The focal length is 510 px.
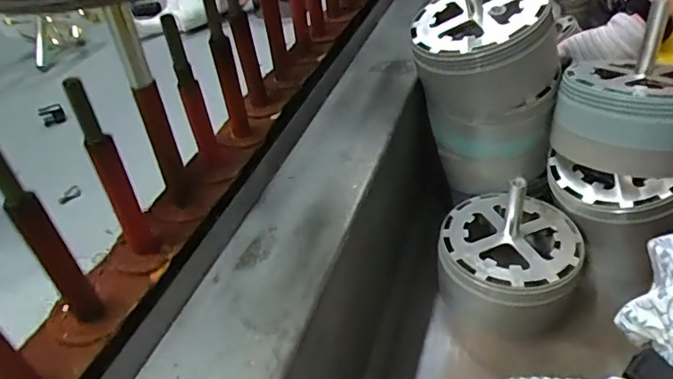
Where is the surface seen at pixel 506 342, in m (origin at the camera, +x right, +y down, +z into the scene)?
(0.164, 0.148, 0.496)

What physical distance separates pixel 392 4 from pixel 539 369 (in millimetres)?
490

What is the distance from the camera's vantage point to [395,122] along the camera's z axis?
19.35 inches

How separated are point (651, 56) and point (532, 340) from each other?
11.12 inches

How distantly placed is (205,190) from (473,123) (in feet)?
0.922

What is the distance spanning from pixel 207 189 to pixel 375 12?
387mm

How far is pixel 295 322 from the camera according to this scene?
317 millimetres

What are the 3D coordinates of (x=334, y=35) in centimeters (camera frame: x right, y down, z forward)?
(-0.3, -18.3, 60.7)

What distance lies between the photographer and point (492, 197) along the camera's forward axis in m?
0.547

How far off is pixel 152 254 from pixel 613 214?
405mm

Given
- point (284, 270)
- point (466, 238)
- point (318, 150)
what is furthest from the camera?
point (466, 238)

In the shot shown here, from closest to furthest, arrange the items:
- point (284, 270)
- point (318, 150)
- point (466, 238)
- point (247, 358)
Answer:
1. point (247, 358)
2. point (284, 270)
3. point (318, 150)
4. point (466, 238)

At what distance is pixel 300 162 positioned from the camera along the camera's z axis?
0.448m

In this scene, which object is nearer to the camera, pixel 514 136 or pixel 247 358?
pixel 247 358

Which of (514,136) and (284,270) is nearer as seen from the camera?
(284,270)

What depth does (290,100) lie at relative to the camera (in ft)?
1.662

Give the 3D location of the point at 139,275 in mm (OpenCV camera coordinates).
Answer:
(-129, 56, 337)

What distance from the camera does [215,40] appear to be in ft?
1.322

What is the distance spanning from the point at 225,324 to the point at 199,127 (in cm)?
16.4

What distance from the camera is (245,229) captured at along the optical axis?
39.5cm

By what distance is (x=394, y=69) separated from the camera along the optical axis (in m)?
0.574

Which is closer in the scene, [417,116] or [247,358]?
[247,358]

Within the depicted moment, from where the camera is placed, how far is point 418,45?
1.615 feet
